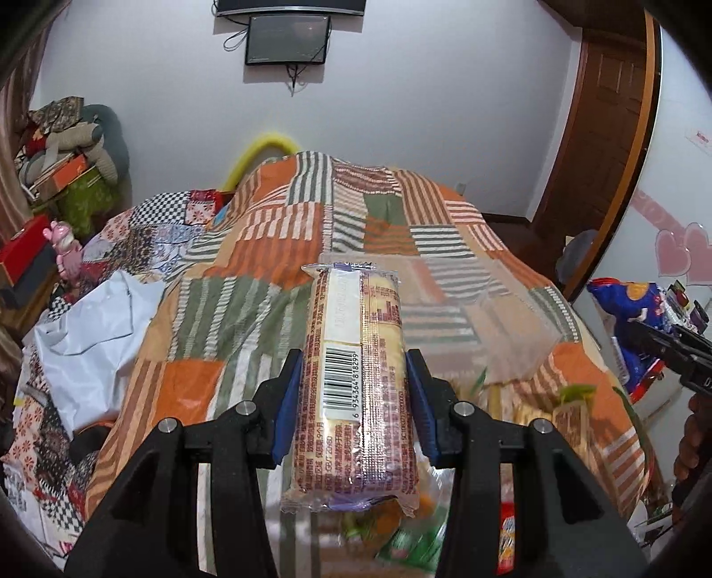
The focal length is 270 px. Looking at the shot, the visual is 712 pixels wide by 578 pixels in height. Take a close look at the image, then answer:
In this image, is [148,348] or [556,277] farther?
[556,277]

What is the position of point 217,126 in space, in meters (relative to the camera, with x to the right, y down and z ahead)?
(-0.736, -0.848, 1.127)

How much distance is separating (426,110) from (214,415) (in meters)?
1.709

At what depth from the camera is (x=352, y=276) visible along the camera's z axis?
0.131m

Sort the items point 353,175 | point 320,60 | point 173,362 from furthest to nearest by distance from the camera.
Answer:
1. point 320,60
2. point 353,175
3. point 173,362

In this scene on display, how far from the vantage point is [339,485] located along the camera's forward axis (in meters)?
0.072

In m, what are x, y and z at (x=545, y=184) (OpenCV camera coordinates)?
(1.584, -0.866, 1.783)

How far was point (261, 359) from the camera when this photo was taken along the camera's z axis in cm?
27.1

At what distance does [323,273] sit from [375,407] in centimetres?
6.9

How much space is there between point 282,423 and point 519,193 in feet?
8.065

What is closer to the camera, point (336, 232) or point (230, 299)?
point (230, 299)

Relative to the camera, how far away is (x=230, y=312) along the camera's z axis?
0.305 m

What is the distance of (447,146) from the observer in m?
1.529

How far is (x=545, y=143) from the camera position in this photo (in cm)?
159.5

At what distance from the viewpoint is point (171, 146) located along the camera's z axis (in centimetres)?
109.4

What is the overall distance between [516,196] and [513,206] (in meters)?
0.103

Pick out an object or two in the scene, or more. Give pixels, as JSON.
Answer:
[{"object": "striped patchwork bedspread", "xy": [267, 267]}, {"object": "white plastic bag", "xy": [89, 338]}, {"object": "long clear-wrapped biscuit pack", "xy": [356, 383]}, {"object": "wooden door", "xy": [610, 134]}, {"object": "clear plastic bin", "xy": [485, 311]}]

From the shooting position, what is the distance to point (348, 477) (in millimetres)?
73
